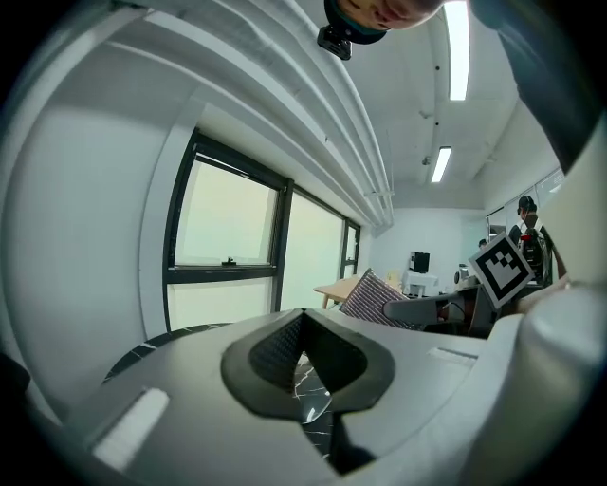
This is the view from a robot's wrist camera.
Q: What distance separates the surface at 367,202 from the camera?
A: ~2.23 m
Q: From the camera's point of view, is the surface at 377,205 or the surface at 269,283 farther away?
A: the surface at 377,205
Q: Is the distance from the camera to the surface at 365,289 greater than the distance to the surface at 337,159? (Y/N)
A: N
